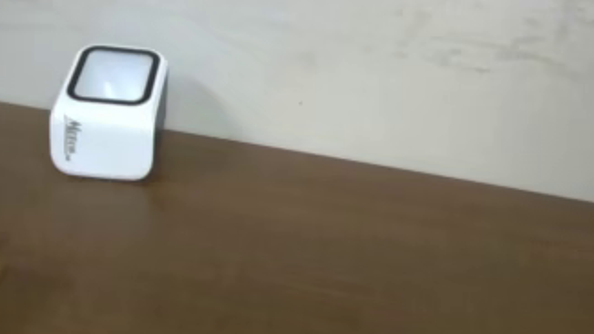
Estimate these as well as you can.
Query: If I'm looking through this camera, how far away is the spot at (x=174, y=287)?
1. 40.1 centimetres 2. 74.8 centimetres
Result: 1.
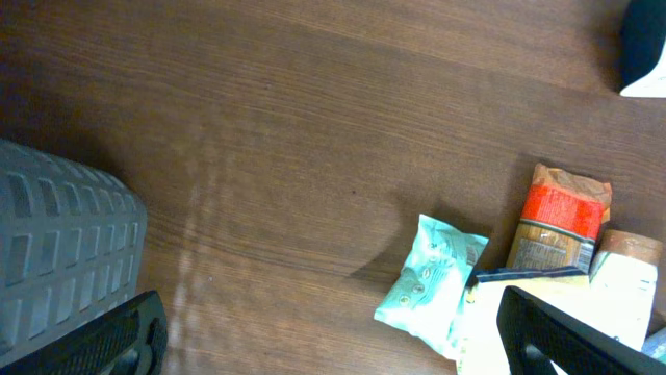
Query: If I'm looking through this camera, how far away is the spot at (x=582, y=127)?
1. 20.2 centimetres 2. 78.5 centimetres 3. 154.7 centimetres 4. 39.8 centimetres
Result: 4.
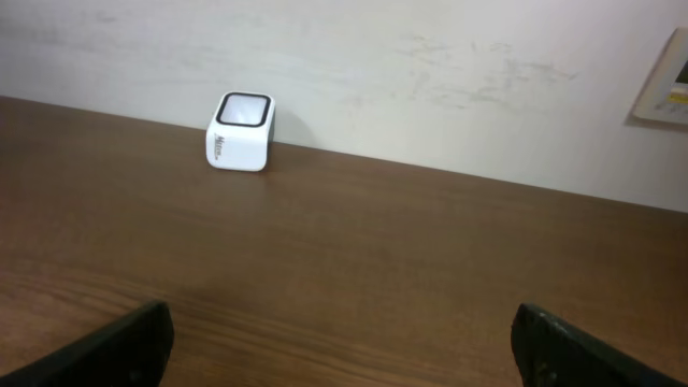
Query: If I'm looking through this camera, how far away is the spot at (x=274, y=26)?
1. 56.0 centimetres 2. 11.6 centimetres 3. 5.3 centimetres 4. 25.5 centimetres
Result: 1.
